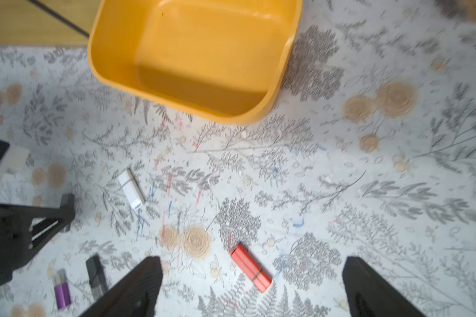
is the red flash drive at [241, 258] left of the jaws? Yes.
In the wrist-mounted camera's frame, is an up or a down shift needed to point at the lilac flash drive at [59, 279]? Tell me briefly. Move the hand down.
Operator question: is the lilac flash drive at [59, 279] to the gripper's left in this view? Yes.
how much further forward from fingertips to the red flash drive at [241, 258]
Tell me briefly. Approx. 0.10 m.
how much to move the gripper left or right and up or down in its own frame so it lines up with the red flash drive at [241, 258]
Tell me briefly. It's 0.01 m left and 0.13 m down.
